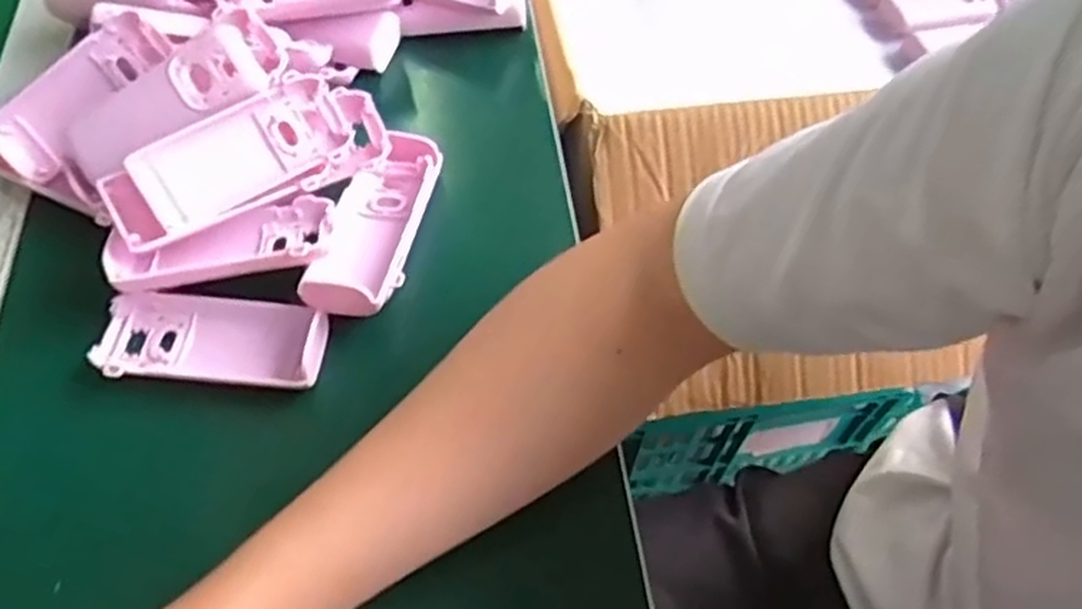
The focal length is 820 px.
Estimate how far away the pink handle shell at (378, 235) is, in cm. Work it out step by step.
Edges: (422, 136), (335, 315)
Real size ~ 10.4 cm
Size in the image = sqrt((422 - 335)**2 + (315 - 136)**2) = 199 px
Distance = focal length * real size / size in the image = 820 * 10.4 / 199 = 42.9 cm
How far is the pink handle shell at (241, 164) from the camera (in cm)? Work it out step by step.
Edges: (113, 224), (373, 101)
Real size ~ 14.8 cm
Size in the image = sqrt((373 - 113)**2 + (224 - 101)**2) = 288 px
Distance = focal length * real size / size in the image = 820 * 14.8 / 288 = 42.1 cm
